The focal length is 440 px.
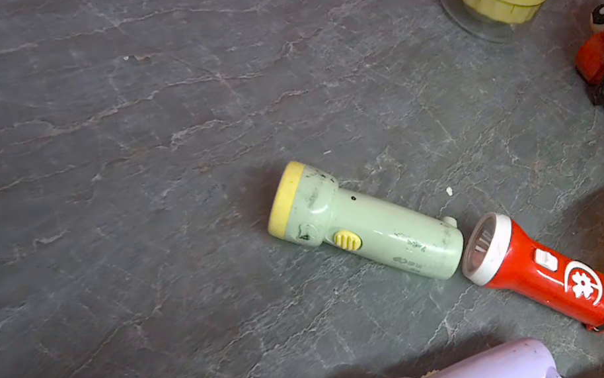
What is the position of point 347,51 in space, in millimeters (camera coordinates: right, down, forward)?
(45, -112, 412)

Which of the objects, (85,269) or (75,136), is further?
(75,136)

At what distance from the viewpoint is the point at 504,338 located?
0.889 ft

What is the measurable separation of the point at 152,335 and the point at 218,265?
5.0 centimetres

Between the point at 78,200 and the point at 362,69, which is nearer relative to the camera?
the point at 78,200

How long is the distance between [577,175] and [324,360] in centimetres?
27.9

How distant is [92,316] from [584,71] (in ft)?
1.54

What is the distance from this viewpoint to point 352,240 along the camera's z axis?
27.4cm

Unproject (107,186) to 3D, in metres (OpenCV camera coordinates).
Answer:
(-0.111, 0.001, 0.315)

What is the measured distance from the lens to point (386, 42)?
0.43 meters

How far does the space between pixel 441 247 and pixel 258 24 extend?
0.25m

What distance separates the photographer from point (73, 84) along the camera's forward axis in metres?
0.36

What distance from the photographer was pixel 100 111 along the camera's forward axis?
346 millimetres

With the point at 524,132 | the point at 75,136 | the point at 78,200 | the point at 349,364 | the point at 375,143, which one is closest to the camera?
the point at 349,364

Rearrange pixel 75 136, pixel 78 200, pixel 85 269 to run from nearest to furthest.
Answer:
pixel 85 269
pixel 78 200
pixel 75 136

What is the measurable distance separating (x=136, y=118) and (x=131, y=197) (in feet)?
0.20

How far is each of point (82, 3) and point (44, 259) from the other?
0.20 meters

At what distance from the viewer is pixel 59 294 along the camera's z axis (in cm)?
27.4

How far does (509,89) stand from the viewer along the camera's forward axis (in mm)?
414

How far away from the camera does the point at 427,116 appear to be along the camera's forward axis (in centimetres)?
38.0

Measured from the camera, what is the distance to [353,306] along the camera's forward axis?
0.28m

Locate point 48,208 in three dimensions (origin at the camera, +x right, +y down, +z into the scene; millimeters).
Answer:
(-137, 13, 303)

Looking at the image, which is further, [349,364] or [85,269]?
[85,269]
